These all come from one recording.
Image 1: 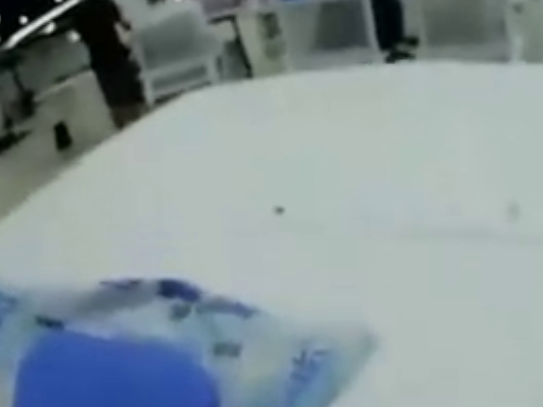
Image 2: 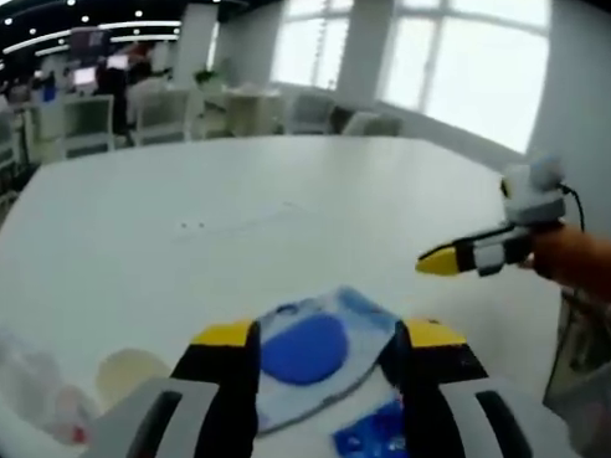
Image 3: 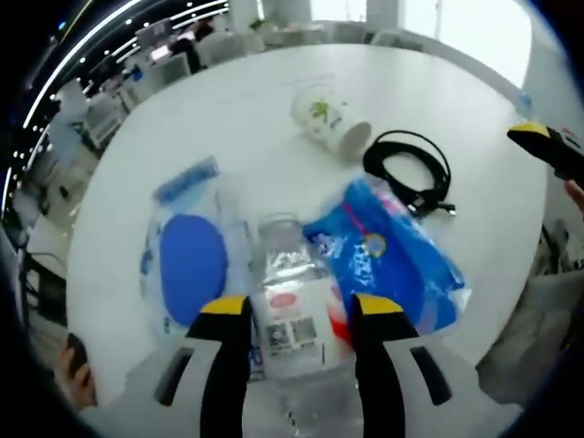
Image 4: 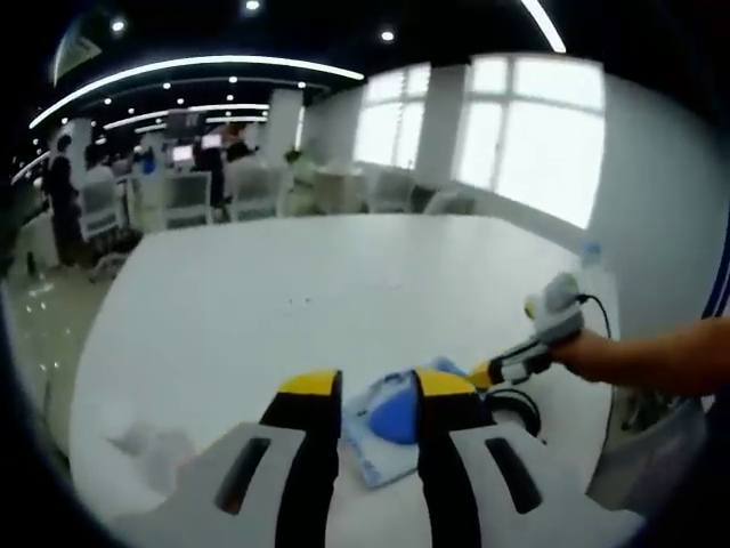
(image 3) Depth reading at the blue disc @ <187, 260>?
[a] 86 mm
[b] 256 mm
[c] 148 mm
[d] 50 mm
c
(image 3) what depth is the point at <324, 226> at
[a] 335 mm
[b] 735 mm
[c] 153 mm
c
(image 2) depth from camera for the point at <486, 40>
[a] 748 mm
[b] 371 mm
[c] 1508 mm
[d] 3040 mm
c
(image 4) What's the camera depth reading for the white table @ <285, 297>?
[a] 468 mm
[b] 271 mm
a
